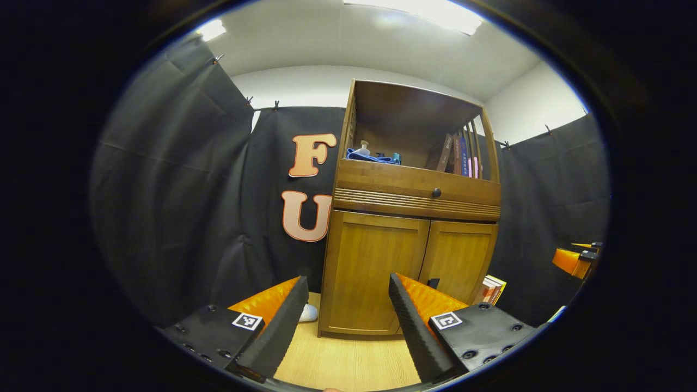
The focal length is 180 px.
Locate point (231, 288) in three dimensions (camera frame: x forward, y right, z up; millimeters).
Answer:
(736, -705, -613)

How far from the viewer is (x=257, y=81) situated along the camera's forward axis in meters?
1.204

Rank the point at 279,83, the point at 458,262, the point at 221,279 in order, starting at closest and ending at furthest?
the point at 458,262, the point at 221,279, the point at 279,83

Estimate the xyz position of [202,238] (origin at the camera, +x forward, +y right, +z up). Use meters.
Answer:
(0.614, -0.722, -0.223)

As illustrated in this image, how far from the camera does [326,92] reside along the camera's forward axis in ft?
3.800

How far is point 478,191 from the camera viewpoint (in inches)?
17.82

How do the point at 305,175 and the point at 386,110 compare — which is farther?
the point at 305,175

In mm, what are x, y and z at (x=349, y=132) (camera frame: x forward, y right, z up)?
(615, 3, 285)

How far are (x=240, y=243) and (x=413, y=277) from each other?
3.079ft

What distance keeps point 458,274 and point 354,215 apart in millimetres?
425

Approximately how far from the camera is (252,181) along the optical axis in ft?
3.189

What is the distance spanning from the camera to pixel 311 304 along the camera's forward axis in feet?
2.511

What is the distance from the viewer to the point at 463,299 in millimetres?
440

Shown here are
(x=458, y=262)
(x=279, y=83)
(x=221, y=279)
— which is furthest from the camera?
(x=279, y=83)

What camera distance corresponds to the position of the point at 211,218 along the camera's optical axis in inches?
27.26

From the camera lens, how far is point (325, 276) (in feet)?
1.525

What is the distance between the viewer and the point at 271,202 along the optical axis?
98.7 centimetres

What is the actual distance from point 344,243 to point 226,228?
0.751 meters

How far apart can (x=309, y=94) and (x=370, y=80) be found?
80.5cm

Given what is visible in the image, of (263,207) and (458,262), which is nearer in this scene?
(458,262)

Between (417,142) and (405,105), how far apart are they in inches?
10.38

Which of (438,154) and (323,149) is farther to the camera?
(323,149)

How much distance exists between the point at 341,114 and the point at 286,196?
72.3 centimetres
